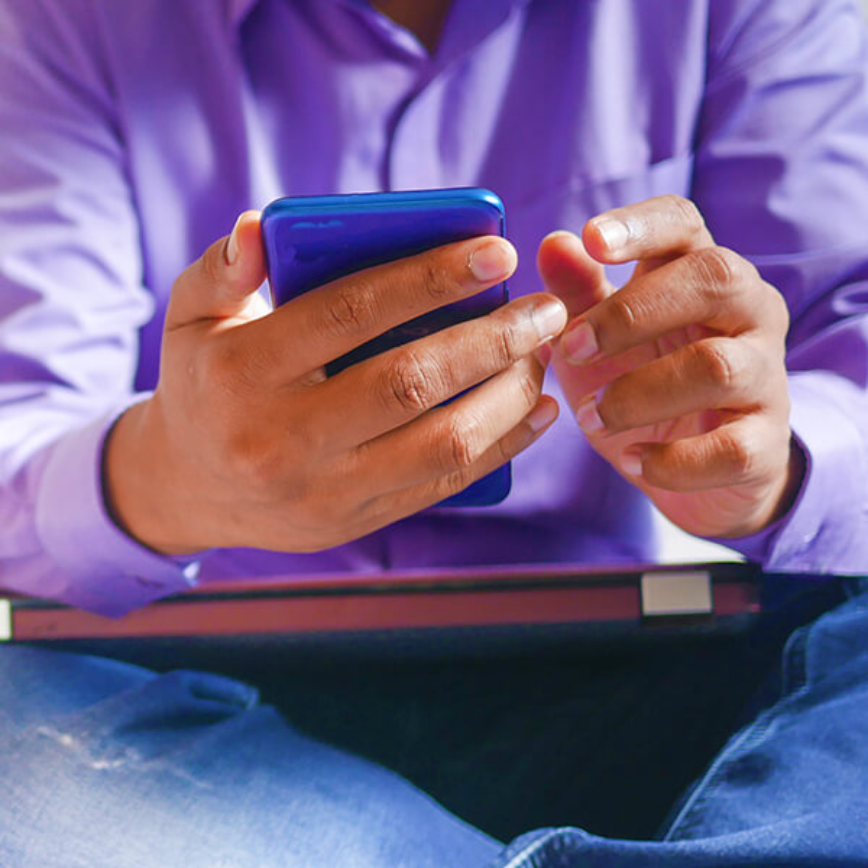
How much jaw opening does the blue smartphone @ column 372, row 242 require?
The estimated width of the blue smartphone @ column 372, row 242 is 2.8 in.
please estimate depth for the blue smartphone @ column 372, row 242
The blue smartphone @ column 372, row 242 lies at roughly 13.9 in from the camera.
